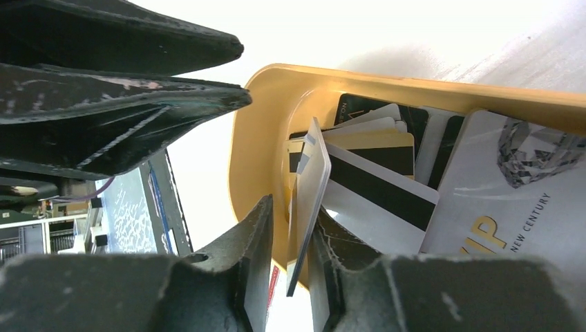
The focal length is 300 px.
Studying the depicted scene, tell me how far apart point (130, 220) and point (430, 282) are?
0.62 meters

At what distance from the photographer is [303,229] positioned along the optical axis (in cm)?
11.2

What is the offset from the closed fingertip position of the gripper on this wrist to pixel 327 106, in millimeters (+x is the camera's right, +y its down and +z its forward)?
(23, -53, 26)

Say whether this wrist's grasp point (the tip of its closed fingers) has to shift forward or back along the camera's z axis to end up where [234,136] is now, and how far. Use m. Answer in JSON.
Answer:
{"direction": "forward", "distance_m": 0.036}

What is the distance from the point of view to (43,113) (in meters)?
0.09

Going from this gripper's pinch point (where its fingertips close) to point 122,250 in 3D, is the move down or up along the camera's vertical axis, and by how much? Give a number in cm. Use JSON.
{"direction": "down", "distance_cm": 16.1}

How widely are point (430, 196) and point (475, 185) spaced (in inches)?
0.68

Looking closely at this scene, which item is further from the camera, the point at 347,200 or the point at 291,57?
the point at 291,57

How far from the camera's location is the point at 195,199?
341mm

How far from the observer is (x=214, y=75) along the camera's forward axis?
0.29 m

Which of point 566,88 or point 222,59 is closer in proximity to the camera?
point 566,88

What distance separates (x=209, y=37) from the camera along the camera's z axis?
131 millimetres

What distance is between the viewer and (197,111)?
5.19 inches

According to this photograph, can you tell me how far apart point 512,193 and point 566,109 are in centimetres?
3.7

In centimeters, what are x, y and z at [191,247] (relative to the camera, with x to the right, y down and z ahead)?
(-12.1, 9.7, 35.9)

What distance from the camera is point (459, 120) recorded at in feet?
0.39

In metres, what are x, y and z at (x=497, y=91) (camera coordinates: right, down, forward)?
(0.056, -0.020, 0.080)

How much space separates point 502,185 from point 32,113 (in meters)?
0.16

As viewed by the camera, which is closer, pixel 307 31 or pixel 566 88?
pixel 566 88

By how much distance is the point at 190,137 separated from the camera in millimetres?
344

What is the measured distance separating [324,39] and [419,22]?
0.06 metres

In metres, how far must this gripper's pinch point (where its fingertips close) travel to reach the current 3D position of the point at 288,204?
0.05

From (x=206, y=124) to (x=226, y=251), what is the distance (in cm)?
25.0

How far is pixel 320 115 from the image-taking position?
0.18 m

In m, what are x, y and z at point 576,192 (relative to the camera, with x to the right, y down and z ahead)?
(0.089, 0.008, 0.092)

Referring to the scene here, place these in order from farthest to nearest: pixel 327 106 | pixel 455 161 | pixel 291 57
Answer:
pixel 291 57 → pixel 327 106 → pixel 455 161

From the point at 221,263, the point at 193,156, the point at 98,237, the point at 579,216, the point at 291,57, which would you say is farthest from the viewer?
the point at 98,237
